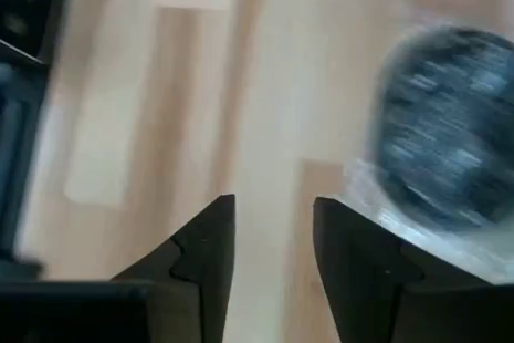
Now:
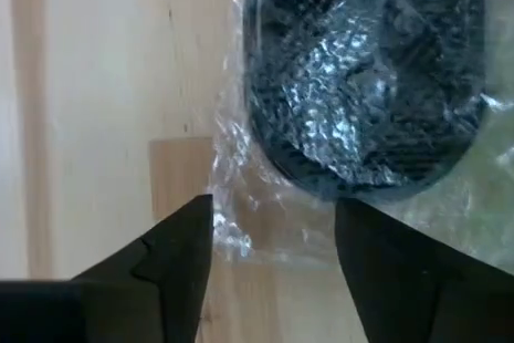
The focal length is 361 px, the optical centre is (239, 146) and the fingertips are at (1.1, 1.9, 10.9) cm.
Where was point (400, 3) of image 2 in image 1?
[492, 103]
